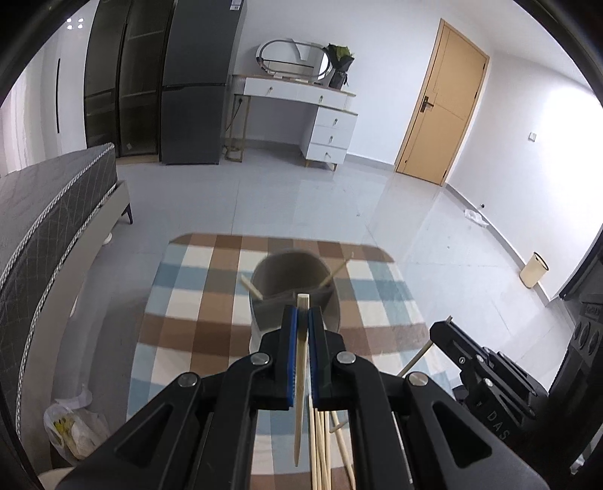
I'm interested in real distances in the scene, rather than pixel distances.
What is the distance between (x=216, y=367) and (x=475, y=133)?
345.6 cm

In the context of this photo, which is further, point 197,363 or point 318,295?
point 197,363

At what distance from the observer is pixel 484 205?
2137mm

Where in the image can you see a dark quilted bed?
(45, 211)

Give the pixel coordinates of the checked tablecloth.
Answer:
(204, 302)

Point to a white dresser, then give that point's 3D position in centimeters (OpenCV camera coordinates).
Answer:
(324,124), at (18.7, -103.6, 161.1)

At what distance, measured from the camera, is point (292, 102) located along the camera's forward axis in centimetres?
182.6

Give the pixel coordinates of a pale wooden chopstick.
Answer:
[299, 396]

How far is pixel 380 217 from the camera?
60.79 inches

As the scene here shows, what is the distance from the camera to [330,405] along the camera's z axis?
0.065 metres

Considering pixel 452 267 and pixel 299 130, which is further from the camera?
pixel 299 130

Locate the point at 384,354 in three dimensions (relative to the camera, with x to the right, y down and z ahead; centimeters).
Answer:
(15.8, 18.6, 39.4)

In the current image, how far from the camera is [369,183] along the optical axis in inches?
78.36

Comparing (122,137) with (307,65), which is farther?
(307,65)

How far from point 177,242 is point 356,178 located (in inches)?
72.45

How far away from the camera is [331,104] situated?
58.63 inches

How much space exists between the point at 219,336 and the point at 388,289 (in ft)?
1.273

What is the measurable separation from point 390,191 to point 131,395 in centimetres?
220.2

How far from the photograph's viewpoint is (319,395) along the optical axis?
0.212ft

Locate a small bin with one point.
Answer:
(533, 268)

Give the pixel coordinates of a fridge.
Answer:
(196, 83)

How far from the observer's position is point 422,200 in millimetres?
2052

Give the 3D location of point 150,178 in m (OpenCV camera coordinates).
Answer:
(-1.065, -0.554, 1.333)
